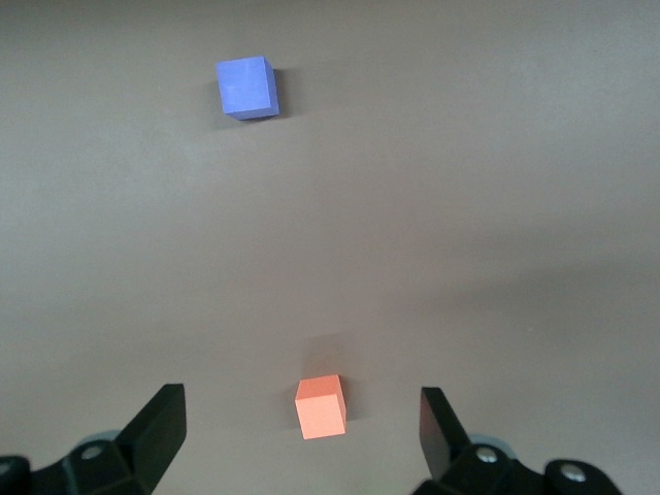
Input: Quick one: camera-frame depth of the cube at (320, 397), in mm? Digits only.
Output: 560
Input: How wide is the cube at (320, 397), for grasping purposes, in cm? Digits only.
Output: 6.8
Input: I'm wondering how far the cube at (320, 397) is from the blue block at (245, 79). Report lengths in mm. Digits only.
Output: 429
